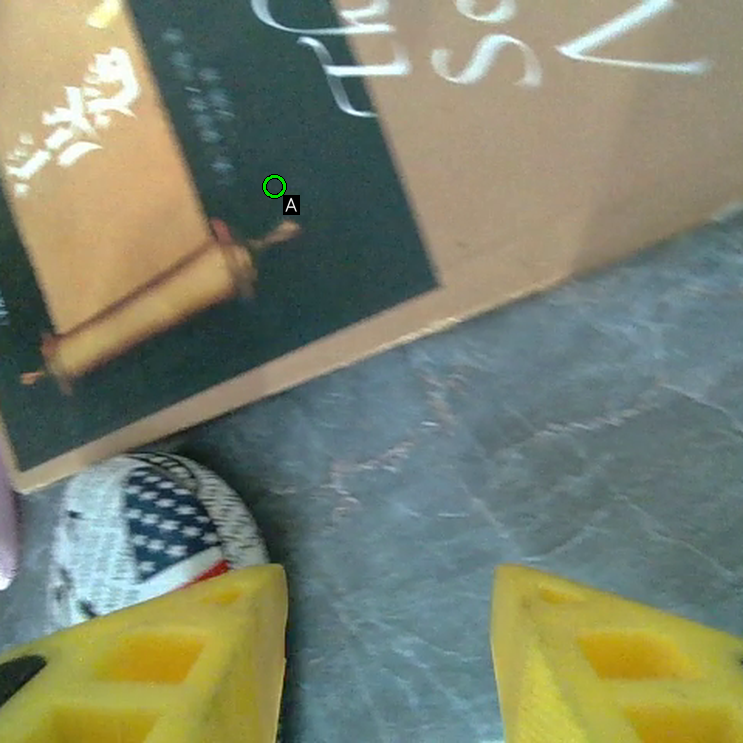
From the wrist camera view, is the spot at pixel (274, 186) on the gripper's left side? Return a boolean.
true
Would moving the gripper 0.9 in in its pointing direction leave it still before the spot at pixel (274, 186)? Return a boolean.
true
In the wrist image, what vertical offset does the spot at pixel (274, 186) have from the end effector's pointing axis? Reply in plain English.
Looks like 2.1 in up.
